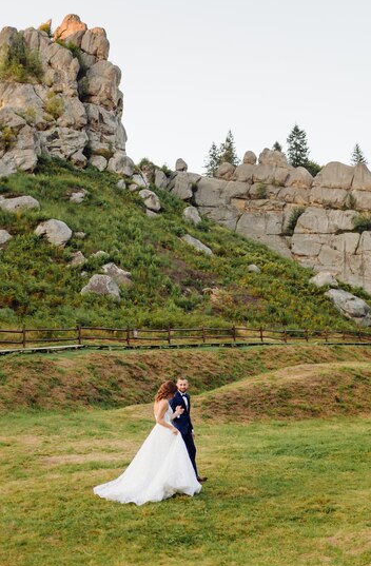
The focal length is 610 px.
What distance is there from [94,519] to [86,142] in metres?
65.7

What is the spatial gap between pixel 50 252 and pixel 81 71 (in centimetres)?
3570

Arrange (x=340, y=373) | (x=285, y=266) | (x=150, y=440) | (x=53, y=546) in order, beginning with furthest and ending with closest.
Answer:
(x=285, y=266), (x=340, y=373), (x=150, y=440), (x=53, y=546)

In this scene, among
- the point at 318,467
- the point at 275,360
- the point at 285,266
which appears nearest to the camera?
the point at 318,467

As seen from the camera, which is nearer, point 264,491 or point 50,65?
point 264,491

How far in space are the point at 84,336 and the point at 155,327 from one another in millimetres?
8589

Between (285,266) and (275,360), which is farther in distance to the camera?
(285,266)

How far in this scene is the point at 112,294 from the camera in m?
48.4

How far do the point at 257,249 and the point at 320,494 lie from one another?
204ft

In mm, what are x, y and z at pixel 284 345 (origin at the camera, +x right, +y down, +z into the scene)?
(6704, 4233, 41528)

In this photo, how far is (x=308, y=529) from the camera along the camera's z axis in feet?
33.3

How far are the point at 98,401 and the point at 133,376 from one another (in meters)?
3.70

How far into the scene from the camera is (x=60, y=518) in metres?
11.0

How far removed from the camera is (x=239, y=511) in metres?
11.2

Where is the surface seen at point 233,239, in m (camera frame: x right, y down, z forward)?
(5.77, -5.20, 73.68)

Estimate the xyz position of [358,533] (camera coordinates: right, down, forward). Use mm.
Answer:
(2787, 4033, 9767)

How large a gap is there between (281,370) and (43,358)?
39.0 feet

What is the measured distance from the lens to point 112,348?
114 ft

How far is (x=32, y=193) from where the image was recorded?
2313 inches

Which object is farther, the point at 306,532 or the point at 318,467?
the point at 318,467

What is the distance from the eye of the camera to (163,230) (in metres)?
64.9

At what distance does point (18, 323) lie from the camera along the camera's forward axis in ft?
128

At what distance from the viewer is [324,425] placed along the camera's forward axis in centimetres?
2305
